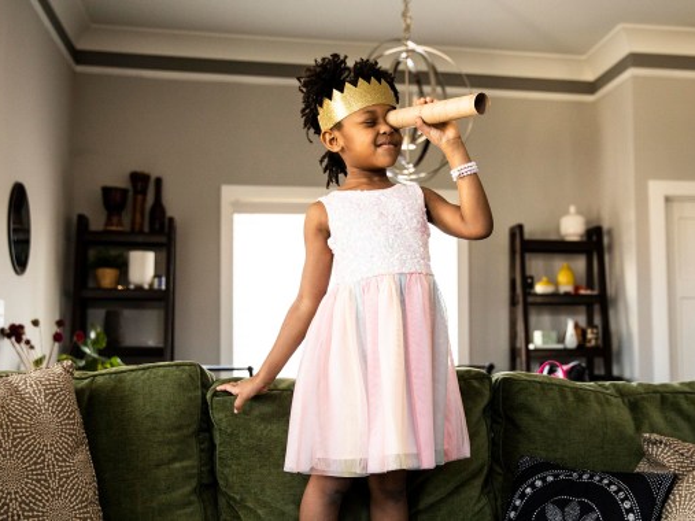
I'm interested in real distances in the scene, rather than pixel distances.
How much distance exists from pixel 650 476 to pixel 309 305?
30.1 inches

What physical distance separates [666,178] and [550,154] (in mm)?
786

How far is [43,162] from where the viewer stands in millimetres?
4972

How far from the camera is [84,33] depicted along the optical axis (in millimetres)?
5600

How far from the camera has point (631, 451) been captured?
2222 mm

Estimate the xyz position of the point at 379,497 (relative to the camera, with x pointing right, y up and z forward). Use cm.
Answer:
(6, -46, 198)

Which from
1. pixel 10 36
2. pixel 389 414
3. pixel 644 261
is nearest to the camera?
pixel 389 414

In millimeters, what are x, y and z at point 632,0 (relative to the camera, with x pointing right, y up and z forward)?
(1433, 1307, 5061)

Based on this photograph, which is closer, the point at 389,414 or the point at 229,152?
the point at 389,414

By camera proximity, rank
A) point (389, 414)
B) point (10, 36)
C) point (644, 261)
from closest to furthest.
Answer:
point (389, 414)
point (10, 36)
point (644, 261)

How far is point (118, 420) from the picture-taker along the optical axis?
2074mm

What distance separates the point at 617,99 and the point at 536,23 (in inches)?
27.2

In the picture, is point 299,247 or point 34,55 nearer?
point 34,55

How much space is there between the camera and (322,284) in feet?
6.74

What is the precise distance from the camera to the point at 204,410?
215 centimetres

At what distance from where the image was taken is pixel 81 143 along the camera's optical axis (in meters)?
5.68

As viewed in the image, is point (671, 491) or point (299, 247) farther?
point (299, 247)

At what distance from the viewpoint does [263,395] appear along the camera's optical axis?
2132mm

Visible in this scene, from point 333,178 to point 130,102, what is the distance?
3.76 metres

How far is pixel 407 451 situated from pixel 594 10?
3940mm

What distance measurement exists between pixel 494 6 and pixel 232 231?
1.89m

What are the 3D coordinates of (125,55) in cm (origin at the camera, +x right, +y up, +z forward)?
(-123, 114, 572)

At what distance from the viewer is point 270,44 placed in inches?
227
